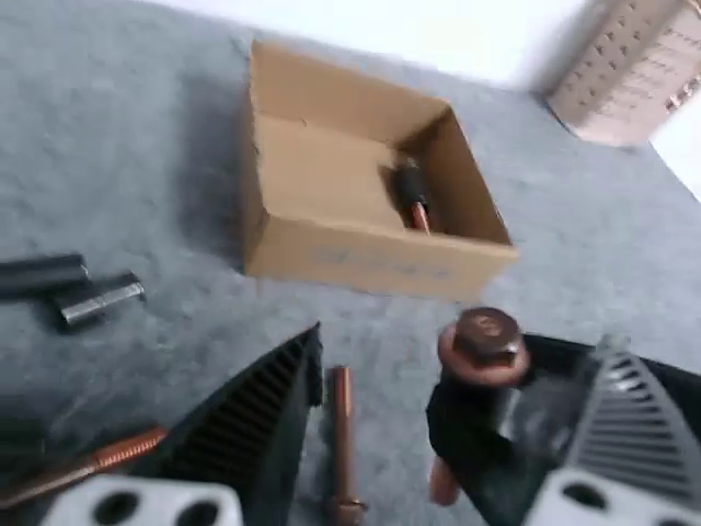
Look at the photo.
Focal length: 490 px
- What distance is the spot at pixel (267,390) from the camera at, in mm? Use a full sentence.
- Measured from the camera, the spot at pixel (267,390) is 106 millimeters away.
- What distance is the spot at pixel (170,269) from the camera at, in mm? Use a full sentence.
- Measured from the camera, the spot at pixel (170,269) is 251 millimeters away.
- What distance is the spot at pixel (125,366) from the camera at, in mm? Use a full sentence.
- Measured from the camera, the spot at pixel (125,366) is 212 millimeters away.
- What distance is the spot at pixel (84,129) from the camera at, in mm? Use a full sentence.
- Measured from the camera, the spot at pixel (84,129) is 285 millimeters away.
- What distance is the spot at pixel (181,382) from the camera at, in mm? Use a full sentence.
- Measured from the camera, the spot at pixel (181,382) is 218 millimeters away.
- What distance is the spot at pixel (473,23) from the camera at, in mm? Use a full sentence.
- Measured from the camera, the spot at pixel (473,23) is 517 millimeters away.
